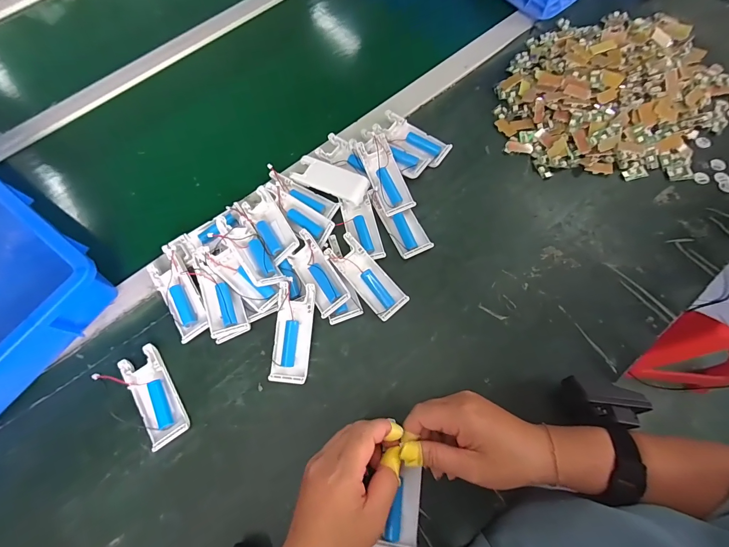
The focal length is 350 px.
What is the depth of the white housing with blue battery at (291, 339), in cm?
37.6
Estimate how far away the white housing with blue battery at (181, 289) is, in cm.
40.1
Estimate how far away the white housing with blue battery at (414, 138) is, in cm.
46.6
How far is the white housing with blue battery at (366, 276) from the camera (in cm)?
39.5
